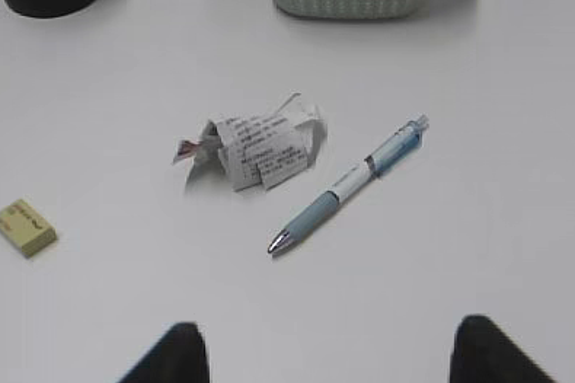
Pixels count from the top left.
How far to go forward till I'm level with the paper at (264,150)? About 303 mm.
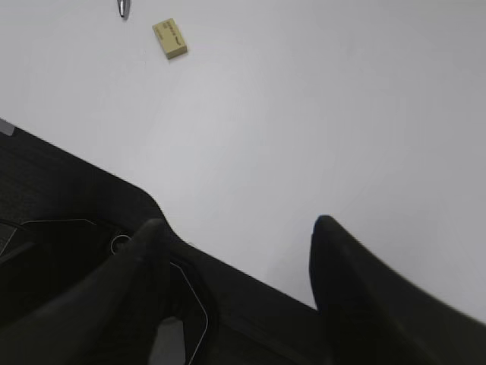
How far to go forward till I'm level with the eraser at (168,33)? About 268 mm.
